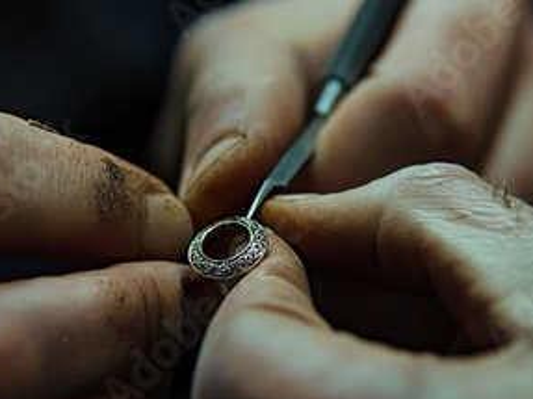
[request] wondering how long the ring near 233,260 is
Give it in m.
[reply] 0.019
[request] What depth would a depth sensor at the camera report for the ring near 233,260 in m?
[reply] 0.324
